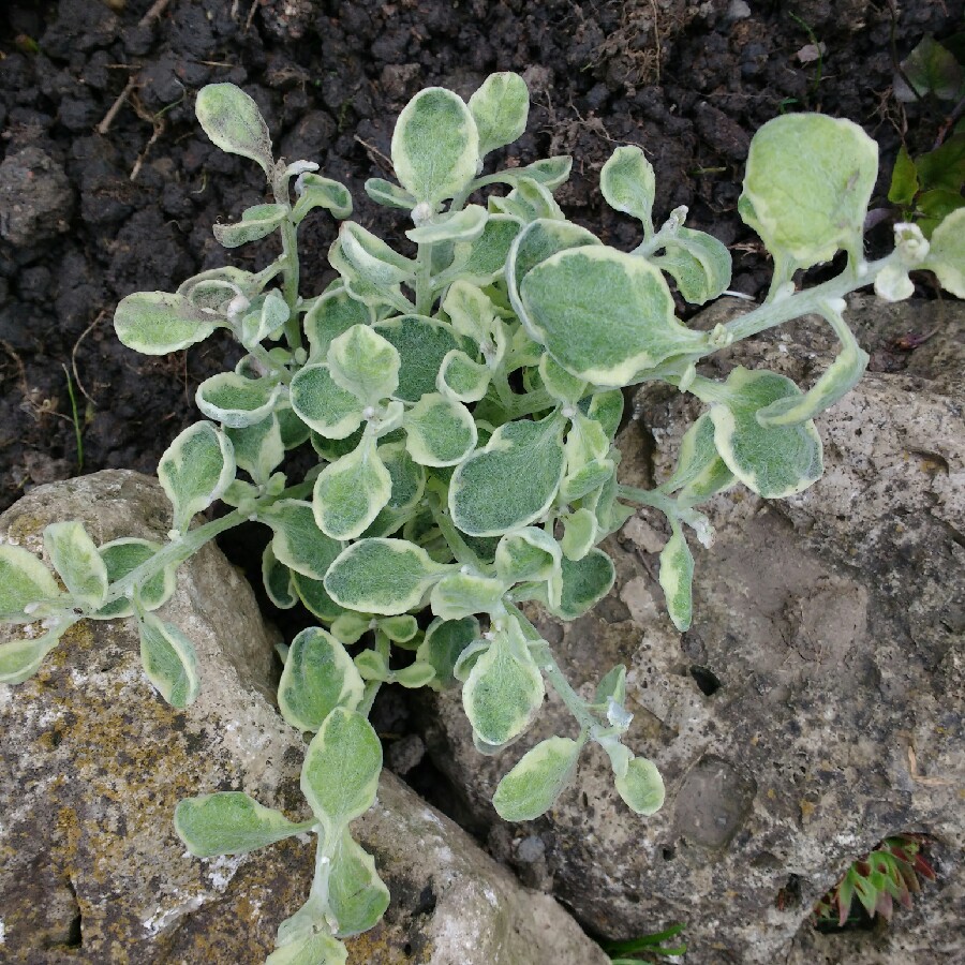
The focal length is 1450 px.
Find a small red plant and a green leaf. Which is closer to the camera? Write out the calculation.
Small red plant: at (877, 881), depth ≈ 36.9 cm
Green leaf: at (605, 315), depth ≈ 26.8 cm
Compare the depths: 26.8 < 36.9
Answer: green leaf
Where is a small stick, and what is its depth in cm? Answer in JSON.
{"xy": [115, 107], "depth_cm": 38.9}
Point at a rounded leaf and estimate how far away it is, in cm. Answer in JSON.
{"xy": [435, 146], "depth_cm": 29.8}
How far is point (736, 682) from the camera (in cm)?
34.7
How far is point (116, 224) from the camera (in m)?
0.390
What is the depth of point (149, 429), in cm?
39.4
